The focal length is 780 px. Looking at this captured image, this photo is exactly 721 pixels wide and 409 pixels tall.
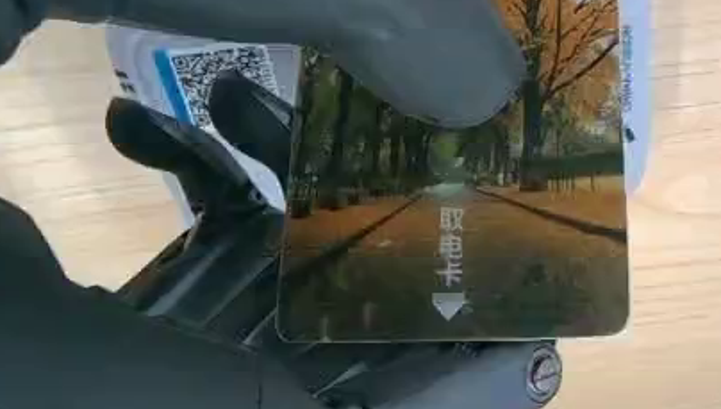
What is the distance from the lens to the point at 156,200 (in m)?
0.24

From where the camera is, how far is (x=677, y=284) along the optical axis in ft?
0.89

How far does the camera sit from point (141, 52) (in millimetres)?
185

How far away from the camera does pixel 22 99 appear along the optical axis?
22.1 cm

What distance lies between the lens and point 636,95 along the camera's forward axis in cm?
19.2

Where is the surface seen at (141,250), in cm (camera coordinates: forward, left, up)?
(25.5, 6.6, -1.4)

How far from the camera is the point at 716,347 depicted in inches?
11.65

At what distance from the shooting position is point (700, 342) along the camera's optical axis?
0.962 ft

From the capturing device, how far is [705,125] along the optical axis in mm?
225

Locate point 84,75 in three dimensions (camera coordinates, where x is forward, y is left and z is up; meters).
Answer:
(0.216, 0.069, 0.033)

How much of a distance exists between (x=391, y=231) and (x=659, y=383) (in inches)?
9.33
